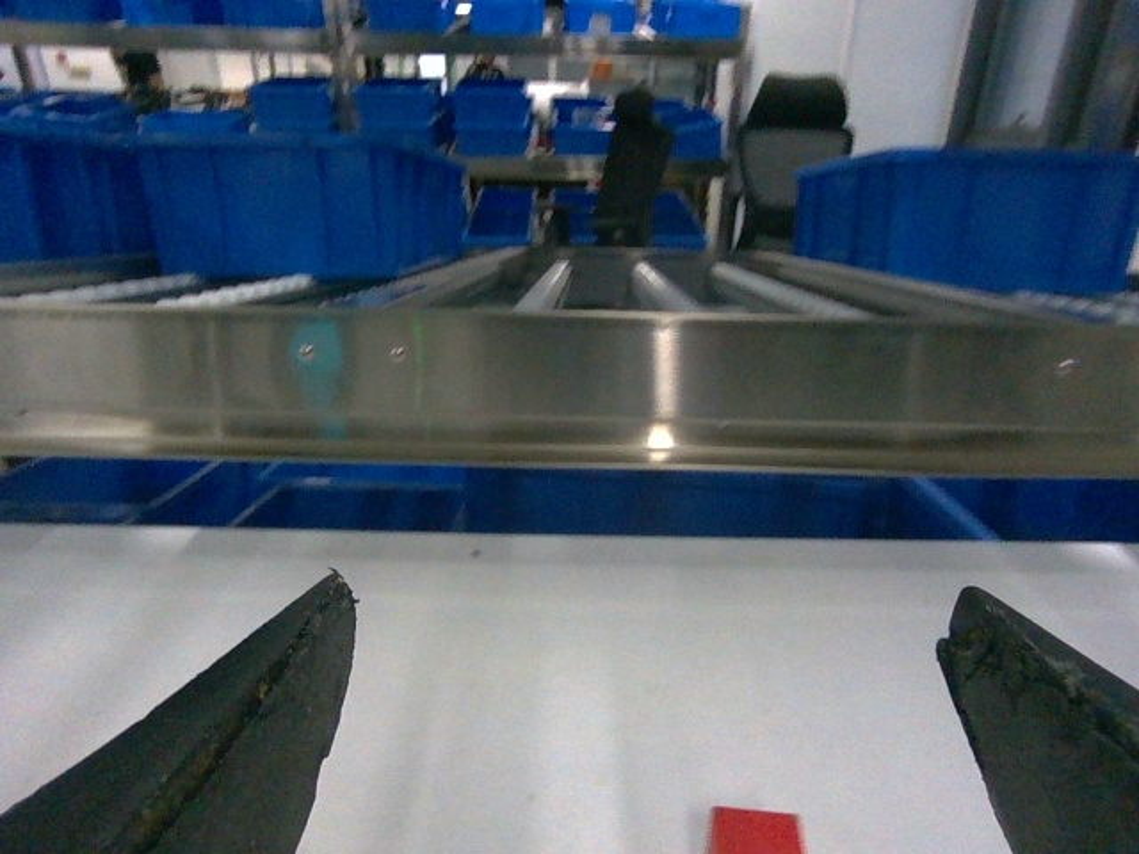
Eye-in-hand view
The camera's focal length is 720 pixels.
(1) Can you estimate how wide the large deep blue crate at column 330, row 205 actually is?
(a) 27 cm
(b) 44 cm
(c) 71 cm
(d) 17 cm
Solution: d
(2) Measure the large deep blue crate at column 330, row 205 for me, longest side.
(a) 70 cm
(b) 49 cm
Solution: b
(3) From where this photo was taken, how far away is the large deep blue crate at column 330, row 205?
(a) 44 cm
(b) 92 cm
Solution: b
